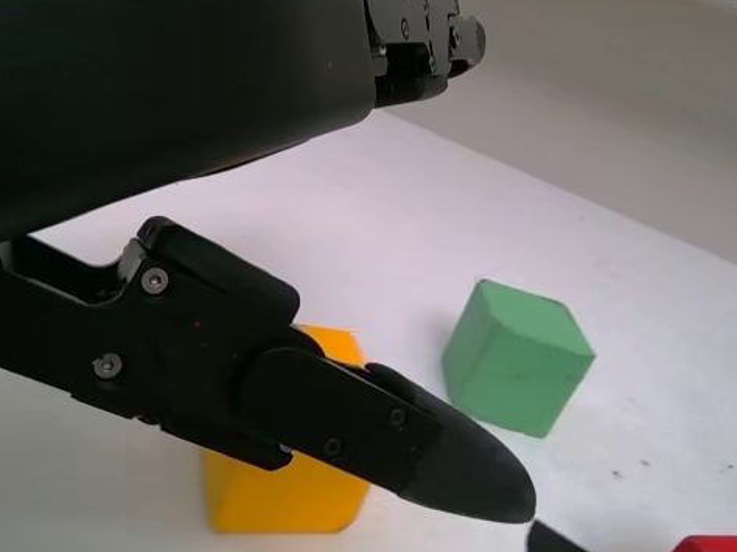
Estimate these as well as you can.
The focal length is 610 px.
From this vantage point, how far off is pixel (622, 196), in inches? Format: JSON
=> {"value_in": 24.8}
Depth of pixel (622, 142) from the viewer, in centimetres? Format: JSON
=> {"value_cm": 60.9}
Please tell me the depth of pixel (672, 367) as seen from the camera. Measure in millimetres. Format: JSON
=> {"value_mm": 390}
